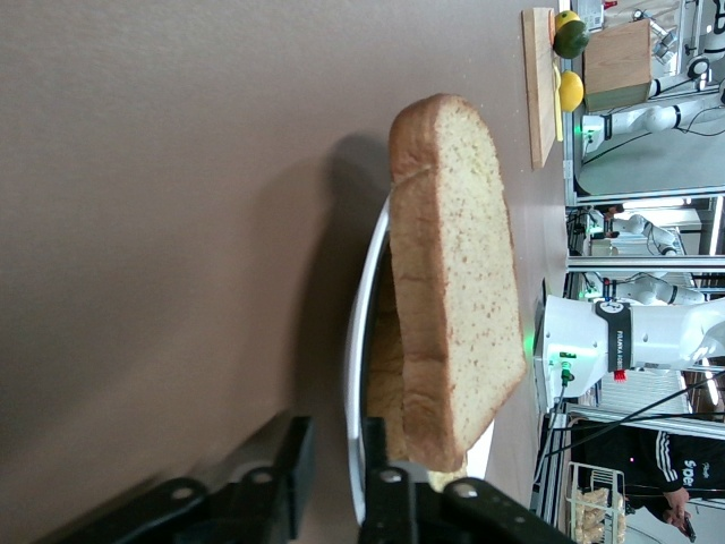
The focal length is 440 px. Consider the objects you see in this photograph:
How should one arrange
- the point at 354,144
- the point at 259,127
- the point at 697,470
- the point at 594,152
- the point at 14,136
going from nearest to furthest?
the point at 14,136
the point at 259,127
the point at 354,144
the point at 697,470
the point at 594,152

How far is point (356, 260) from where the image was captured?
0.680 feet

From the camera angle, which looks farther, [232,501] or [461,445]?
[461,445]

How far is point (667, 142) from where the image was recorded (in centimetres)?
227.7

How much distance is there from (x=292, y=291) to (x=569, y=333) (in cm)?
71.7

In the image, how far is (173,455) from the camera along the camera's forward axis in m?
0.119

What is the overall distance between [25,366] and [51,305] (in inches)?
0.52

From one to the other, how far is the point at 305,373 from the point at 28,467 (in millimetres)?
94

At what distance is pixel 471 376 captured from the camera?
0.578ft

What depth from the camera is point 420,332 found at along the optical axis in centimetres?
16.2

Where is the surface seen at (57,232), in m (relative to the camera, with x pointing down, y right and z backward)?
(-0.010, -0.067, -0.094)

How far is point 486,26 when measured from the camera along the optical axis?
44.6cm

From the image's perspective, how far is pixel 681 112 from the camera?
86.63 inches

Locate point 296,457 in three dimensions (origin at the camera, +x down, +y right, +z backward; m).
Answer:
(0.055, -0.021, -0.133)

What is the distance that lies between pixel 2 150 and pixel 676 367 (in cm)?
89.4

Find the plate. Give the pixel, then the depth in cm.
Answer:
[360,364], 14.1 cm

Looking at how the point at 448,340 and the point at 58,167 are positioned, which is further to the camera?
the point at 448,340

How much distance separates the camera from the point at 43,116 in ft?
0.301
